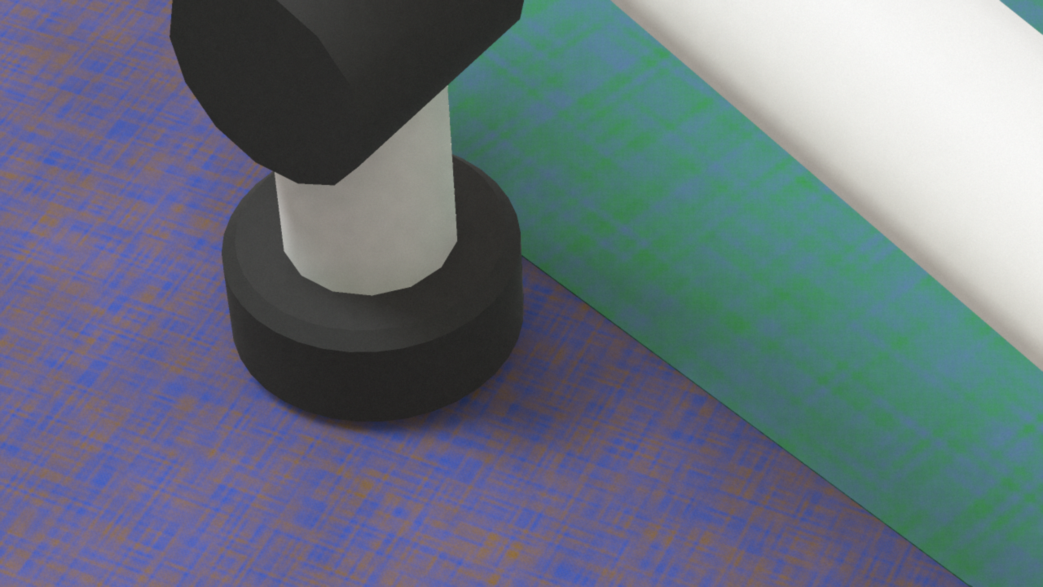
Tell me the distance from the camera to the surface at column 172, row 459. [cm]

80.6 cm

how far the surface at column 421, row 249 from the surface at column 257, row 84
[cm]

7.5 cm

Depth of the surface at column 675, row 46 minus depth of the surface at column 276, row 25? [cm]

-14.6 cm

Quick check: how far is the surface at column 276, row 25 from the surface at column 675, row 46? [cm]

17.1 cm

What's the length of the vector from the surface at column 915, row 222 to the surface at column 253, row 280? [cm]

29.4 cm

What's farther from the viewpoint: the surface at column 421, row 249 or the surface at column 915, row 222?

the surface at column 421, row 249

